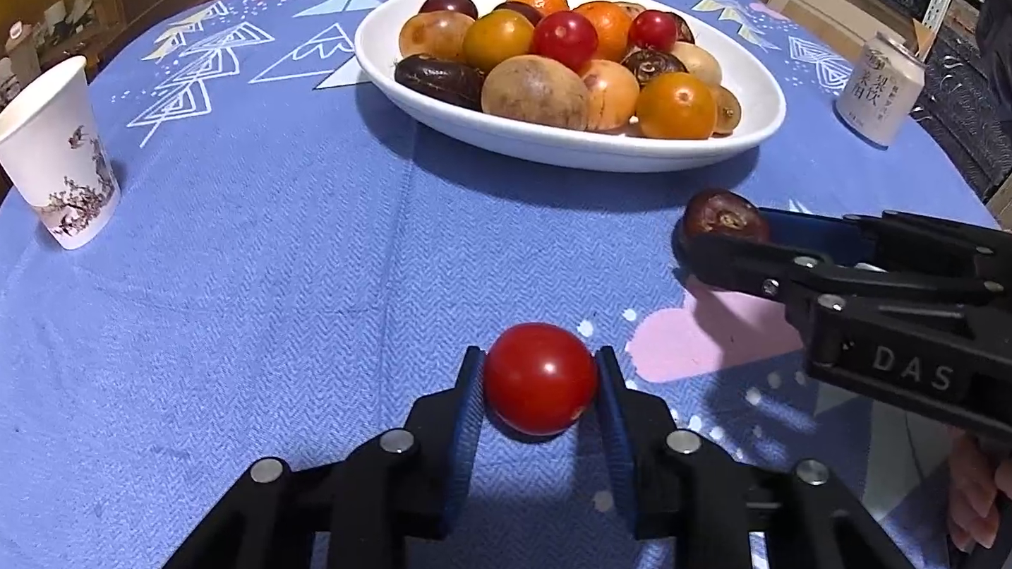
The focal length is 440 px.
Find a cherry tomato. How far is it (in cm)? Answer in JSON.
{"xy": [538, 378], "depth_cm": 10.3}
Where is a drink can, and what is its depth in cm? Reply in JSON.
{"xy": [879, 88], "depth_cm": 25.4}
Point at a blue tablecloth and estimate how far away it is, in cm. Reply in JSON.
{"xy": [263, 295], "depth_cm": 13.6}
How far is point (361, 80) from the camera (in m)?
0.235
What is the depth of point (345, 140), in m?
0.196
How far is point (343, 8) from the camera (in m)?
0.315
